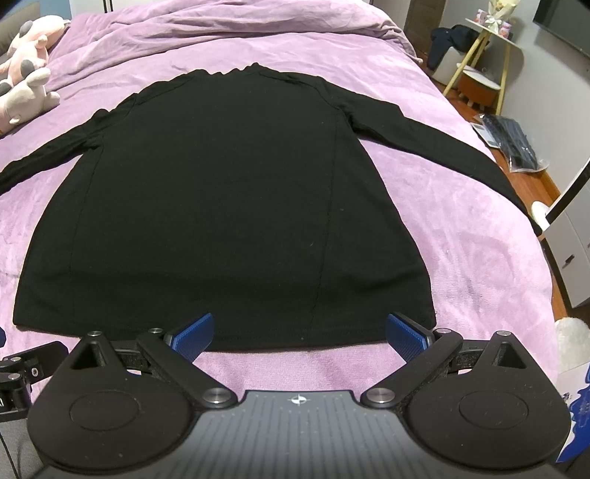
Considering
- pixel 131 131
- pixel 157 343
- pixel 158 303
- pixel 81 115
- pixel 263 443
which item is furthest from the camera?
pixel 81 115

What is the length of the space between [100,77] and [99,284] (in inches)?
30.59

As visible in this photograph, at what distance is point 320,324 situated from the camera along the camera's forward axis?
210 mm

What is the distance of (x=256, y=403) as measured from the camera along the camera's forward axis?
0.053m

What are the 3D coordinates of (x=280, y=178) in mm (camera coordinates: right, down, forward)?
(-15, -66, 294)

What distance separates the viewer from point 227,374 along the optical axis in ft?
0.622

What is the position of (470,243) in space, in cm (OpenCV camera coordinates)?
(19.8, 0.3, 26.7)

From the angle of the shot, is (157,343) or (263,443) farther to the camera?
(157,343)

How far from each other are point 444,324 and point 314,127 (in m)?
0.295

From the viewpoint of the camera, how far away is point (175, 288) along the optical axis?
0.715 ft

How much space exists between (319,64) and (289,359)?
0.613 m

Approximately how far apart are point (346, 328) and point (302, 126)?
27.7cm

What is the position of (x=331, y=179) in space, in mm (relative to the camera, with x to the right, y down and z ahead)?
(40, -66, 297)

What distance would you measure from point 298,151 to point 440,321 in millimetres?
245

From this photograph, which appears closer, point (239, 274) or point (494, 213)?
point (239, 274)

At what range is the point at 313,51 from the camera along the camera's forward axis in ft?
2.028

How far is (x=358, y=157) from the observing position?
0.323 m

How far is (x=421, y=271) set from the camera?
0.758ft

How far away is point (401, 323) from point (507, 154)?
1.806 m

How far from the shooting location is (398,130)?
1.235 ft

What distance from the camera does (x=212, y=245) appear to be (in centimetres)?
24.1

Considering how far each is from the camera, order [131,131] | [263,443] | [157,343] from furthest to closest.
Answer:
1. [131,131]
2. [157,343]
3. [263,443]

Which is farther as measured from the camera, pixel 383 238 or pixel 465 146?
pixel 465 146
